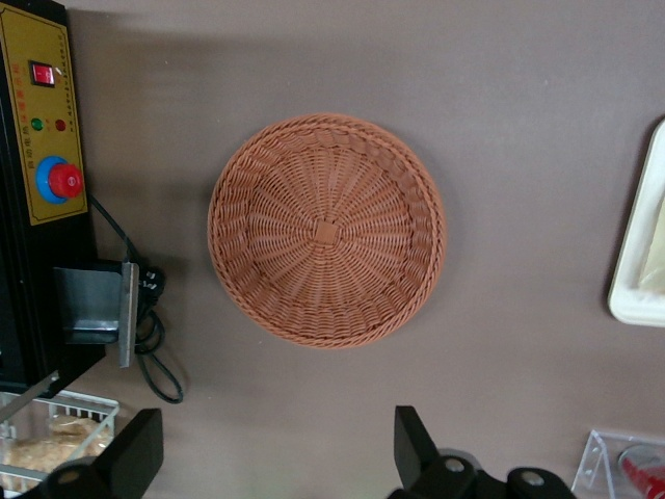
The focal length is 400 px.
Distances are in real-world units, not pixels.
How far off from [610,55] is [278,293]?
0.493 metres

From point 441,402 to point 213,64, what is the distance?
56.0 cm

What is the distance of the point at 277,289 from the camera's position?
22.19 inches

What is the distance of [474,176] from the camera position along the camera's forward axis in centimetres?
50.5

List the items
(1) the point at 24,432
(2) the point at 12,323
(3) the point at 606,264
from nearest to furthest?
1. (2) the point at 12,323
2. (3) the point at 606,264
3. (1) the point at 24,432

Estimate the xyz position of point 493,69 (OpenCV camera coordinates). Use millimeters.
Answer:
(186, -218, 472)

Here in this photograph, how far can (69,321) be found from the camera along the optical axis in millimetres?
540

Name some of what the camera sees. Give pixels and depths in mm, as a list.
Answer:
- tray (635, 271): 510 mm
- basket (325, 229): 530 mm

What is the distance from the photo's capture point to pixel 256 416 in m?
0.637

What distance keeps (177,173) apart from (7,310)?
0.252 m

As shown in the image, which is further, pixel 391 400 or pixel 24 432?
pixel 24 432

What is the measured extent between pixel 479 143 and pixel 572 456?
1.579 ft

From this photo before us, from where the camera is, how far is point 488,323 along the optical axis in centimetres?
55.5

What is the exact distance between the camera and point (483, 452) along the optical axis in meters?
0.609

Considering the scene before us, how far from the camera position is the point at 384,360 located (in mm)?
586

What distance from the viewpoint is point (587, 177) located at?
0.492 meters

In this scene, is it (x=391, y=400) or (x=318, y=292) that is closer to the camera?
(x=318, y=292)

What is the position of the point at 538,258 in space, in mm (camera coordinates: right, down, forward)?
(266, 5, 524)
